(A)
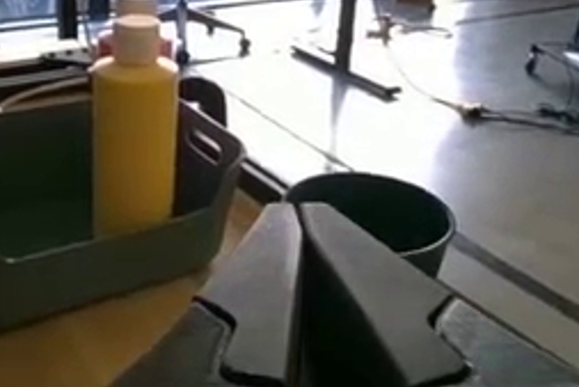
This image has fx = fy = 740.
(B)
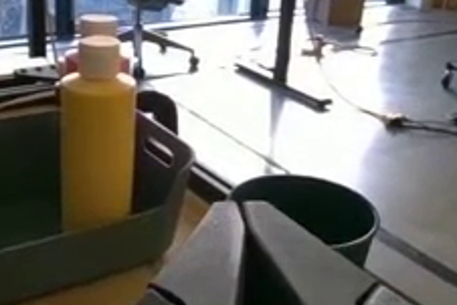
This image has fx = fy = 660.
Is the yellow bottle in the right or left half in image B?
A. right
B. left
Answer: B
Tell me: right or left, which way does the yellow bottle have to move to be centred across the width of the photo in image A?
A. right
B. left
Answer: A
